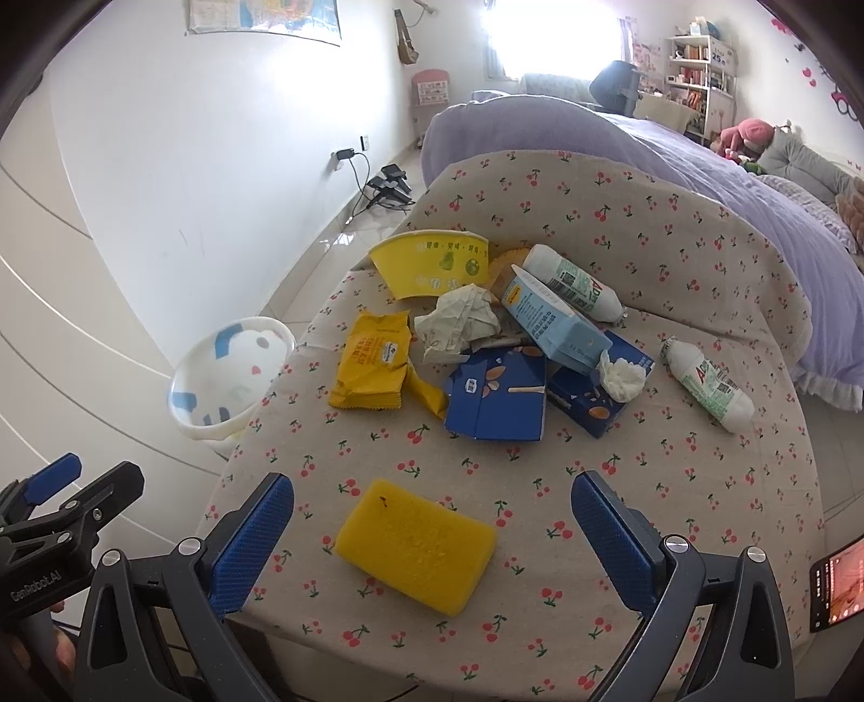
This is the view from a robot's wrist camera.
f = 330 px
Query: To end up at the yellow sponge at (430,552), should the white bottle at (580,288) be nudged left or right?
(1) left (2) right
Result: (1) left
Query: Quick one: in the image, is the light blue carton at (568,339) right of the yellow sponge at (430,552) or left of it?
(1) right (2) left
Result: (1) right
Query: To reach where the yellow sponge at (430,552) sits, must the white bottle at (580,288) move closer to the camera or farther from the camera?
(1) farther (2) closer
Result: (2) closer
Query: For the light blue carton at (568,339), the stationary target, which direction must the yellow wrapper at (373,369) be moved horizontally in the image?
(1) left (2) right
Result: (2) right
Query: i need to know: does the yellow sponge at (430,552) go farther from the camera or closer to the camera when it's moved to the yellow wrapper at (373,369)?
(1) farther (2) closer
Result: (1) farther
Query: On screen, must the yellow wrapper at (373,369) move down or up to reach the yellow sponge at (430,552)?
(1) up (2) down
Result: (2) down
Query: is the yellow wrapper at (373,369) too wide for a gripper opening of 8.2 centimetres?
(1) Yes (2) No
Result: (2) No
Query: Relative to where the yellow sponge at (430,552) is in the frame, is the white bottle at (580,288) up or down?
(1) up (2) down
Result: (1) up
